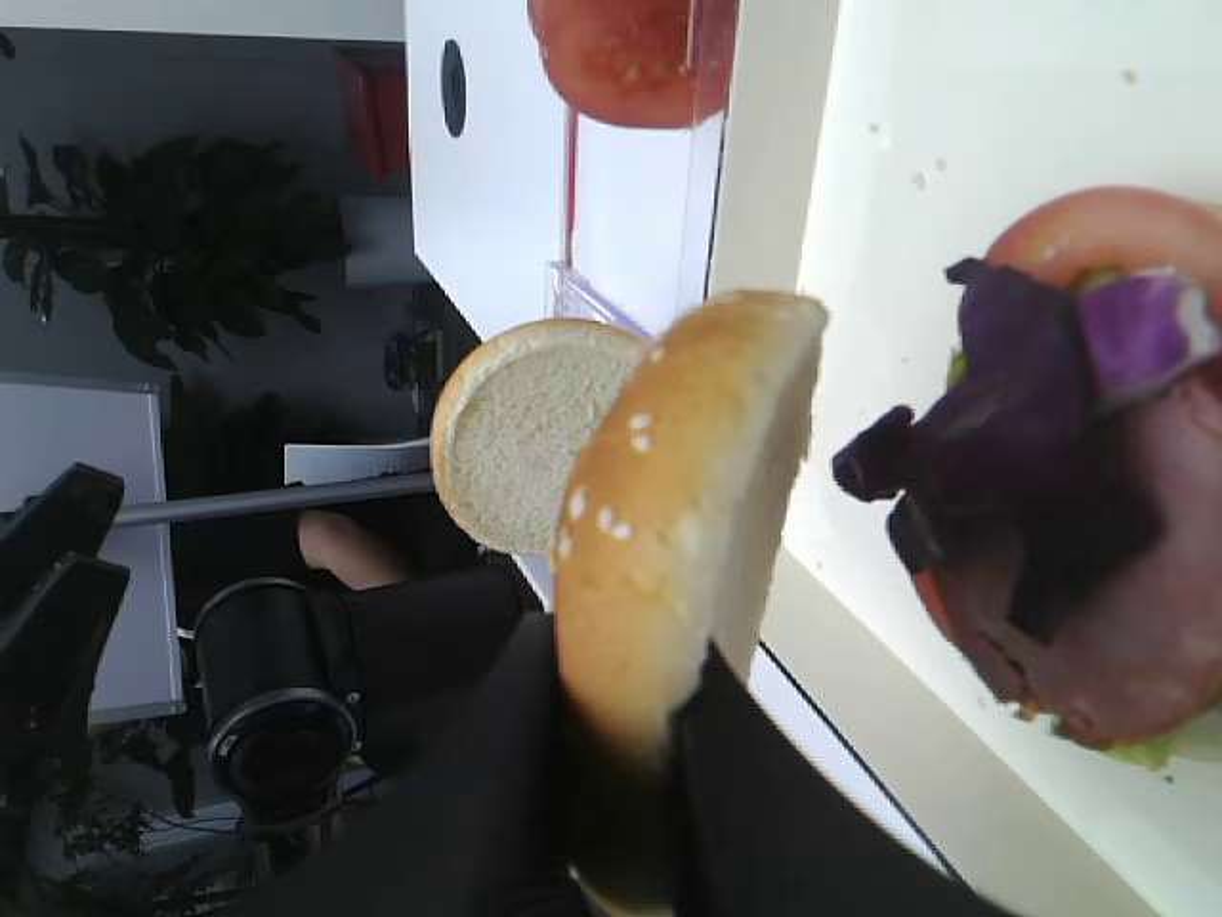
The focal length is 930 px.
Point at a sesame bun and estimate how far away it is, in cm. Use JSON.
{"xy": [669, 533], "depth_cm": 8.9}
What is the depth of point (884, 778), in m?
0.215
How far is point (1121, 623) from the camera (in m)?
0.138
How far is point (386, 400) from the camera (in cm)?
347.5
